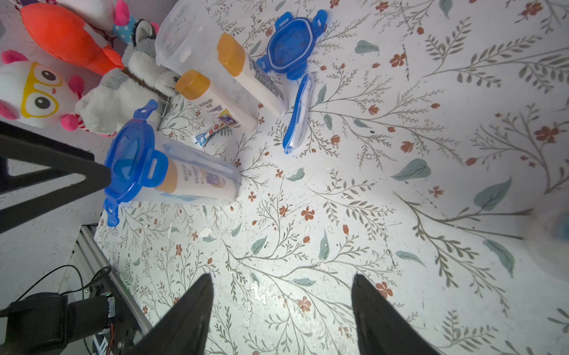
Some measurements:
The left-right offset of the blue lid @ (137, 164) with respect to the end effector is 141mm to the left.
Along where the gripper points, the separation between its tips and the blue lid @ (137, 164) is 111mm.
